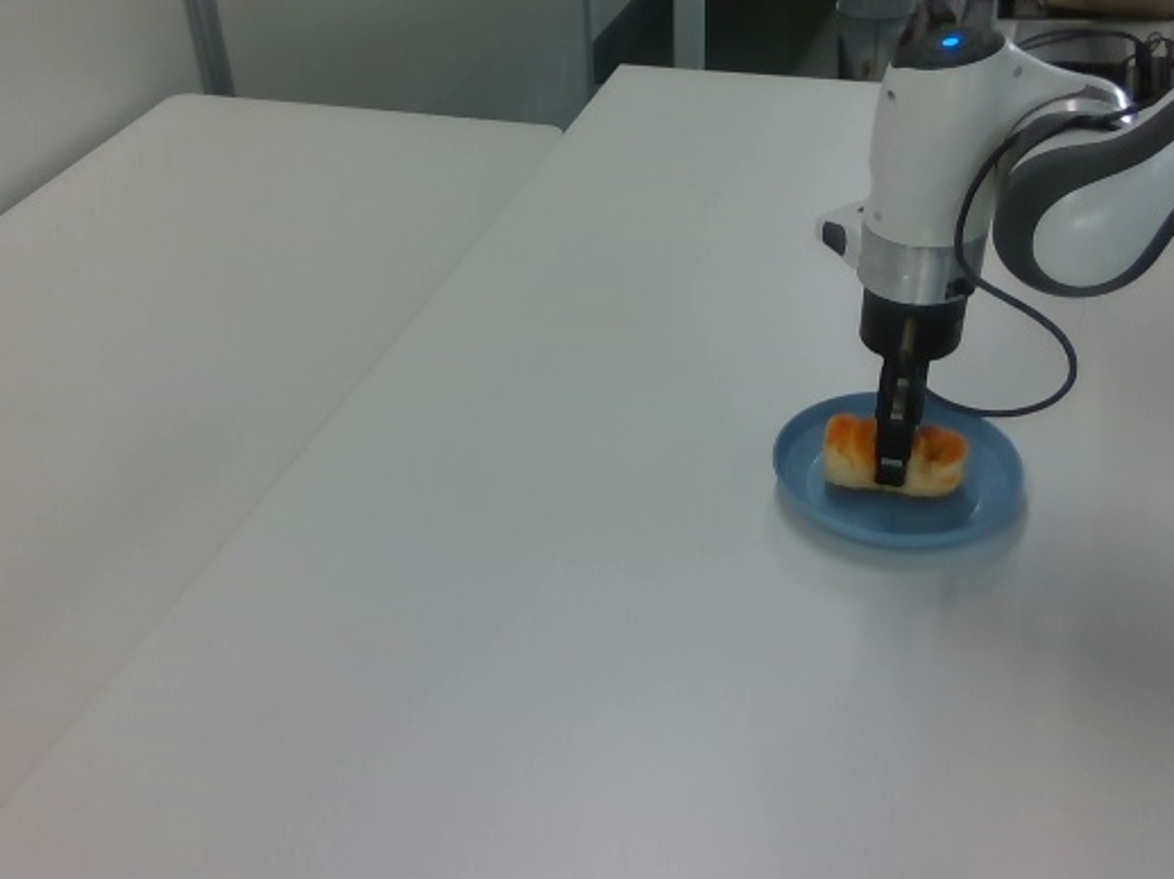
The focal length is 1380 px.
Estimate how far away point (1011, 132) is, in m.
0.916
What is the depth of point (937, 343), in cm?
100.6
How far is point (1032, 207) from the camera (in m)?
0.842
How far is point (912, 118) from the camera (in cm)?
90.6
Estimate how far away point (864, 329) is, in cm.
103.1
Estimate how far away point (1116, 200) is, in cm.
82.1
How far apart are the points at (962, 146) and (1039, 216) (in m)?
0.091
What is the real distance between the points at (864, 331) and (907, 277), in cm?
7.3
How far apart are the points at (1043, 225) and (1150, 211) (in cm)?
6.0
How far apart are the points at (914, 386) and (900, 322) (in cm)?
5.4
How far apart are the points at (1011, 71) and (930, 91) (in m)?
0.055
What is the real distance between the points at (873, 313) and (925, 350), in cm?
4.6
